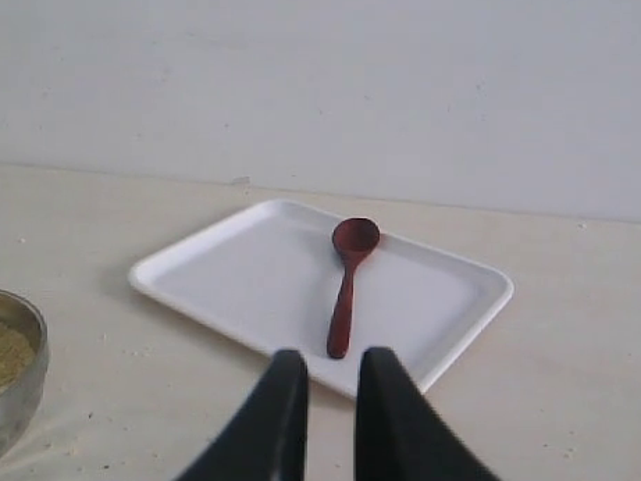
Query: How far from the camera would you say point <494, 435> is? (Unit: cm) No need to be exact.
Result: ~41 centimetres
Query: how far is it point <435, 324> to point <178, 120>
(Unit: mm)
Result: ~357 millimetres
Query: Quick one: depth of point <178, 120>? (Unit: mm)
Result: ~704 millimetres
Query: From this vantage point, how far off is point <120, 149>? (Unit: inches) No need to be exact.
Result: ~29 inches
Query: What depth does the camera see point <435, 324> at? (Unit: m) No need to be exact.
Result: ~0.51 metres
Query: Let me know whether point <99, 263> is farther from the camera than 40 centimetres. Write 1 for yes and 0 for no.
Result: 1
